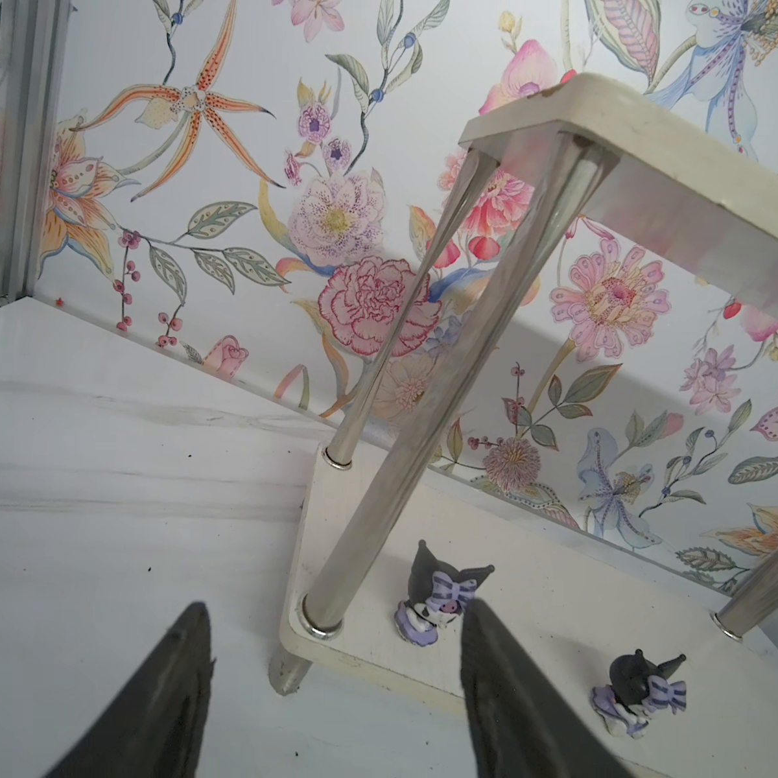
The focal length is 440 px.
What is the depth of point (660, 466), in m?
0.666
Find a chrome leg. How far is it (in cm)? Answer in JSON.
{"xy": [579, 166], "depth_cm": 16.3}
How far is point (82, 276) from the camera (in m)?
0.574
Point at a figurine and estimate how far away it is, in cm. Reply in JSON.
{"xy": [640, 687], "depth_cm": 28.5}
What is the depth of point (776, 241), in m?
0.162
